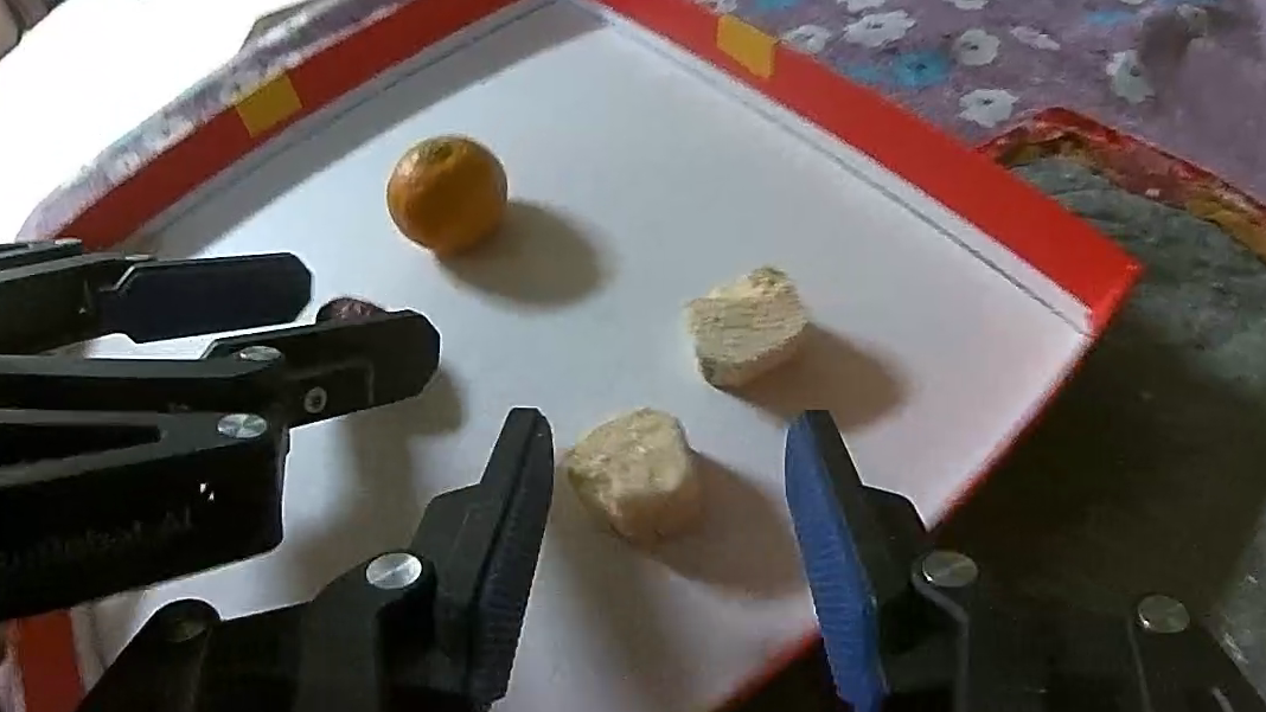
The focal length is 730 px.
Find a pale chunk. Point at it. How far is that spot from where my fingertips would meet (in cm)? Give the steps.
Where the fingertips would meet: pixel (664, 450), depth: about 12.9 cm
Pale chunk: pixel (632, 470), depth: about 13.5 cm
Ahead = object depth - fingertip depth = 13.5 - 12.9 = 0.6 cm
Right of the fingertips: about -0.6 cm
Down from the fingertips: about 0.6 cm
Straight-line distance = sqrt(ahead^2 + right^2 + down^2) = sqrt(0.6^2 + (-0.6)^2 + 0.6^2) = 1.0 cm
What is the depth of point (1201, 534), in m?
0.122
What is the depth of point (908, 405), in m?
0.153
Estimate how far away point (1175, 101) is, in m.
0.216
